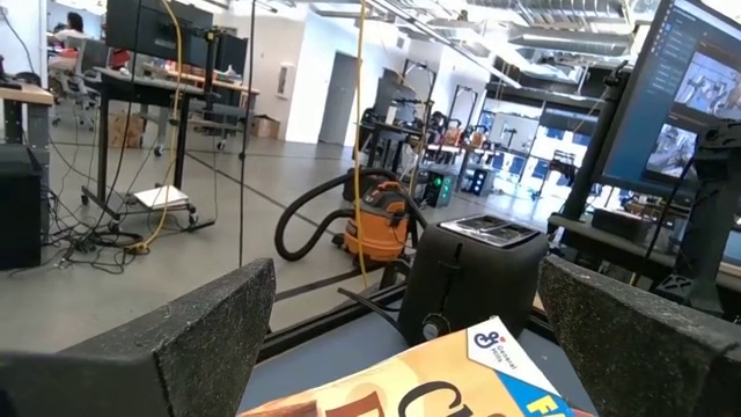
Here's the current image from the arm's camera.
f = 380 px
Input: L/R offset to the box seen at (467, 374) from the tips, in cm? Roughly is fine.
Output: 5 to the right
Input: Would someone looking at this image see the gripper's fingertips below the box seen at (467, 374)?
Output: no
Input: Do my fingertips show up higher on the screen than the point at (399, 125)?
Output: no
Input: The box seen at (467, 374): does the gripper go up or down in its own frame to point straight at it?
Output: down
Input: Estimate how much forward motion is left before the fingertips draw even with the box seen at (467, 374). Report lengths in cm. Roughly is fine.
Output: 10
